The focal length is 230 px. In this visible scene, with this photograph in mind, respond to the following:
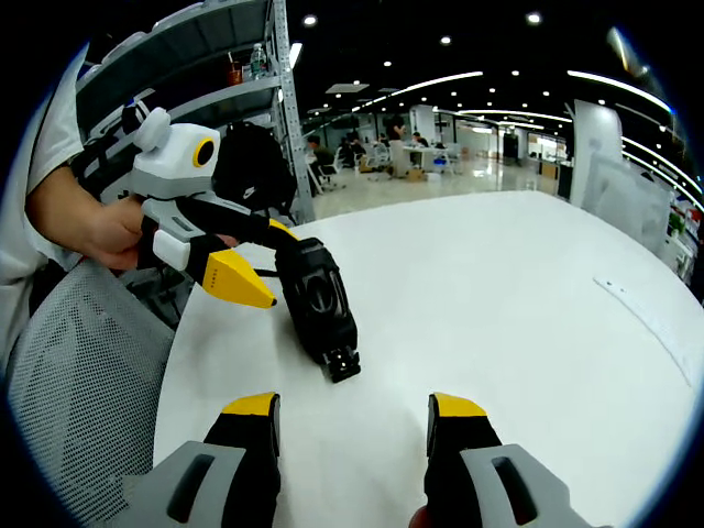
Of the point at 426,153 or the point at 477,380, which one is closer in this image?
the point at 477,380

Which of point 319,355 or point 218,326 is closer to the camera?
point 319,355

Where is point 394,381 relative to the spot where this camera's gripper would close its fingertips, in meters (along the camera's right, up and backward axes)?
(0.026, -0.018, -0.039)

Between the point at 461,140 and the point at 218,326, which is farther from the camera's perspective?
the point at 461,140

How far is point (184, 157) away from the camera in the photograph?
126mm

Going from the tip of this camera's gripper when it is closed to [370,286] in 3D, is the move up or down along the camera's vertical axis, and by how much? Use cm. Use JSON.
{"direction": "up", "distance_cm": 5.1}

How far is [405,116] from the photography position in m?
4.82

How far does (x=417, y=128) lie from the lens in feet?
15.54

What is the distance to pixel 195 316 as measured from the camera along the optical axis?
263 mm

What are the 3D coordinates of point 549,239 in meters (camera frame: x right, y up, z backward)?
(0.377, 0.075, -0.333)

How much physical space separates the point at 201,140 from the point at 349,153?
5606mm

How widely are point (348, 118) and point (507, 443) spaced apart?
6.25 meters

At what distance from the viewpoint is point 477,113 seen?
4.36 m

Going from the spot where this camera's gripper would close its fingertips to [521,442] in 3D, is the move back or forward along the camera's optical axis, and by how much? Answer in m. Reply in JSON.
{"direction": "back", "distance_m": 0.028}

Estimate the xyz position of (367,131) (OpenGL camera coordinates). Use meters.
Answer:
(0.312, 3.660, -5.006)

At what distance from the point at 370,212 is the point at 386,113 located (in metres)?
5.98

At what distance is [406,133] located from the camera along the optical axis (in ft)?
16.24

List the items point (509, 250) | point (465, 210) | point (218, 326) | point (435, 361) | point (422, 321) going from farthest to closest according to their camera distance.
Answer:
point (465, 210) > point (509, 250) > point (218, 326) > point (422, 321) > point (435, 361)

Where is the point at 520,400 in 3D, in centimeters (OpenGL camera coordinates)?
(12.6, -9.4, -12.6)

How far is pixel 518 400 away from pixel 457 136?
6.25 m

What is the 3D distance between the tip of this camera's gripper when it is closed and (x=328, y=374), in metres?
0.06

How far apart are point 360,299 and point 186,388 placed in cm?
21.1

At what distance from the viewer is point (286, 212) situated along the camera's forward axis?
969 millimetres

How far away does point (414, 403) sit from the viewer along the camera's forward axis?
0.15 m

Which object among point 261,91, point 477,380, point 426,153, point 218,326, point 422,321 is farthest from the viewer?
point 426,153

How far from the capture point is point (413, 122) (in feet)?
15.50

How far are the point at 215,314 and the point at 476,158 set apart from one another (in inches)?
246.54
